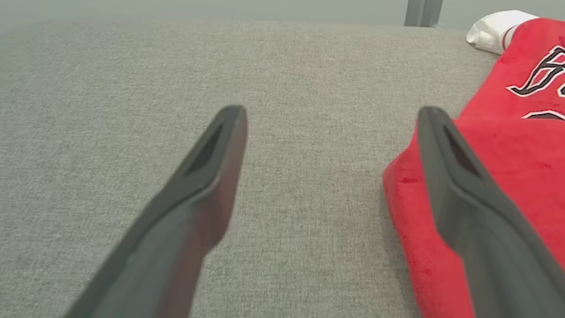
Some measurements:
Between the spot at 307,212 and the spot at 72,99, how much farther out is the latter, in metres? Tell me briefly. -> About 0.080m.
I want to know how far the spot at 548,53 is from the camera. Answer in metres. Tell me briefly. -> It's roughly 0.304m from the lens.
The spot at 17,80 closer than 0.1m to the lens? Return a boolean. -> False
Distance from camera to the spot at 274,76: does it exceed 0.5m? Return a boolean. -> False
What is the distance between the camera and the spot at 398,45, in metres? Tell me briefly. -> The depth is 0.393m.
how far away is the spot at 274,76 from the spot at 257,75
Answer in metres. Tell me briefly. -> About 0.015m, straight-line.
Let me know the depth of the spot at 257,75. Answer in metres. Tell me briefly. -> 0.346m.
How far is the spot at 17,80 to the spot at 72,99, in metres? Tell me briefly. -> Straight line: 0.061m.
